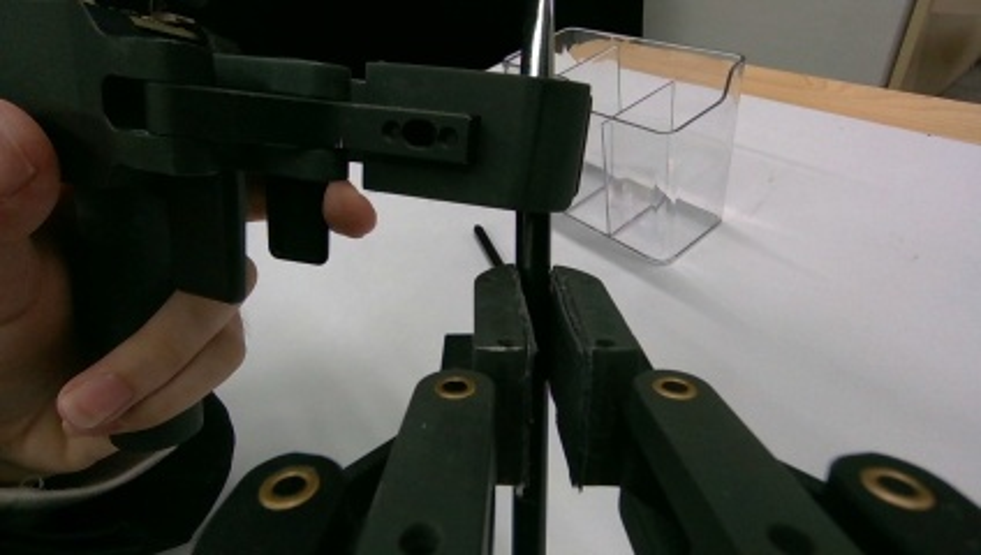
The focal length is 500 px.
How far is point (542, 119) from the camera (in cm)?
8.4
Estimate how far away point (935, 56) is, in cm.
123.7
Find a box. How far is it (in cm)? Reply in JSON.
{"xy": [648, 151], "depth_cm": 25.2}
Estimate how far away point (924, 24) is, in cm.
110.8
